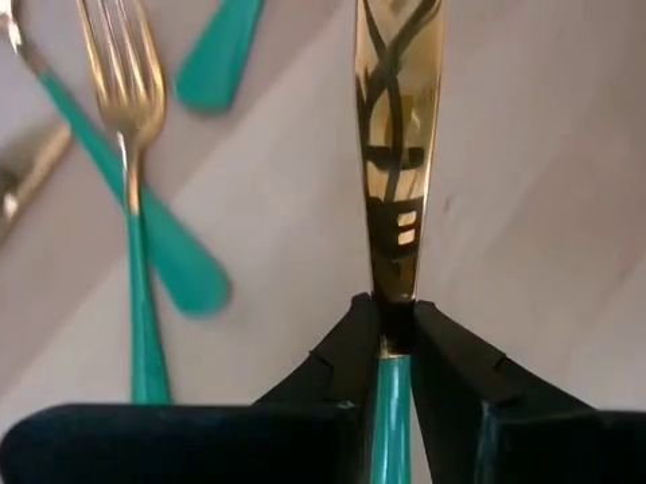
What's the camera depth reading for the knife @ [395, 135]? Measure in mm.
Answer: Estimated at 86 millimeters.
i need the depth for pixel [638, 252]
Measure in mm.
Answer: 153 millimeters from the camera.
Which is further into the scene, pixel [569, 184] or pixel [355, 378]?
Answer: My answer is pixel [569, 184].
Say the depth of pixel [206, 104]. Measure in mm.
Answer: Depth: 149 millimeters.
I want to know how far pixel [322, 139] is from the camera. Measure in mm.
Answer: Its depth is about 151 millimeters.
From the camera, how far is pixel [176, 30]? Measure in mm.
Answer: Estimated at 153 millimeters.
If I'm looking through this camera, how far away is pixel [600, 205]? Measure in mm.
Answer: It's roughly 154 millimeters from the lens.
